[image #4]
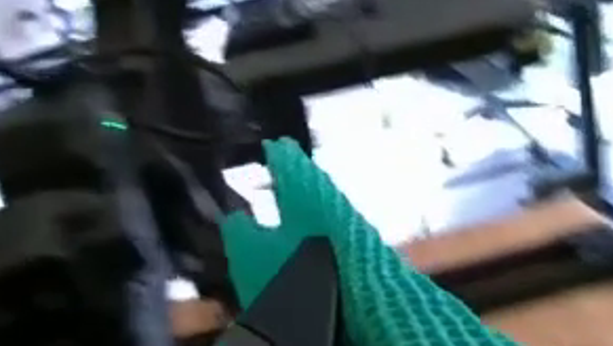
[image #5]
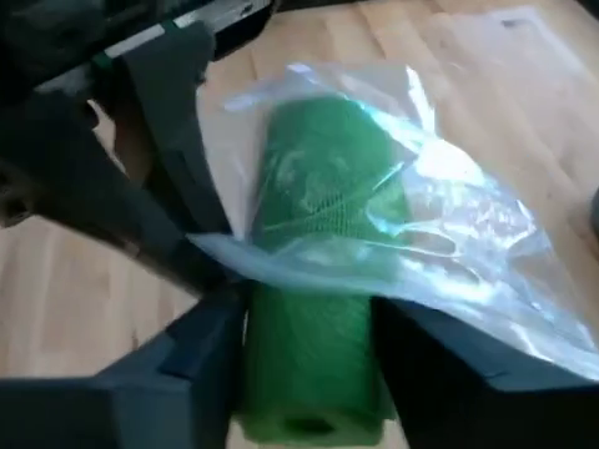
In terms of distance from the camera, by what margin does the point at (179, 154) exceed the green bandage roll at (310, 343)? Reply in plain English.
2.1 cm farther.
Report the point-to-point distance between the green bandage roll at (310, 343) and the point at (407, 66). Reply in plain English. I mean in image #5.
Just about 37.6 cm.
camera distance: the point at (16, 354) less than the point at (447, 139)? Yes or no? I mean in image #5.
Yes.
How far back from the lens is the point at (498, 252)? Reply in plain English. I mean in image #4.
That's 74.4 cm.
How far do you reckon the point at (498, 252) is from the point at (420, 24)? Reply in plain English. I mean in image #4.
I'd say 40.7 cm.
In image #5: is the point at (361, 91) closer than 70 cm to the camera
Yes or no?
Yes.
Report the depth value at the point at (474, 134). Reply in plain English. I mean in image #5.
Around 34.8 cm.
